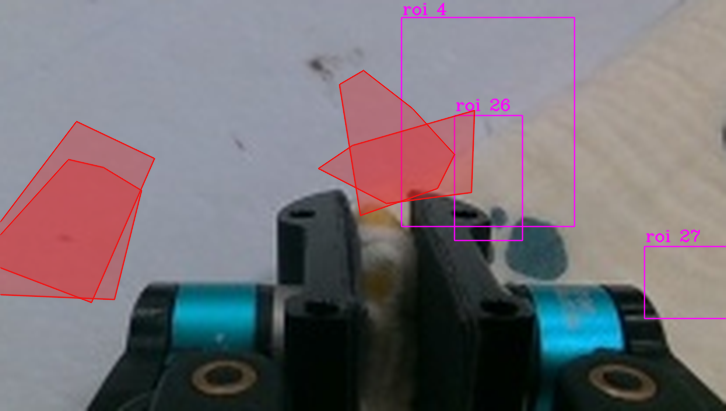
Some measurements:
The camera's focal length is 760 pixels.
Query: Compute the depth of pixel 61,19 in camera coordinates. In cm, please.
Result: The camera is 17.1 centimeters from pixel 61,19.
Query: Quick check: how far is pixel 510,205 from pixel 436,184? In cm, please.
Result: Looks like 1.5 centimeters.
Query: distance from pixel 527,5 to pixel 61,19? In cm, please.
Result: Best guess: 11.1 centimeters.
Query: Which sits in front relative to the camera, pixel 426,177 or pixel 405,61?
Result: Pixel 426,177 is closest.
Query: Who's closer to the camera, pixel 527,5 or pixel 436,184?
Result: It's pixel 436,184.
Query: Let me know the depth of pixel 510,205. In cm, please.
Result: Its depth is about 13.4 centimeters.
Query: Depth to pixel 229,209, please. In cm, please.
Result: Around 14.6 centimeters.
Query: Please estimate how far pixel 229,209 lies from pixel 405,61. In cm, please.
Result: The distance is about 5.5 centimeters.
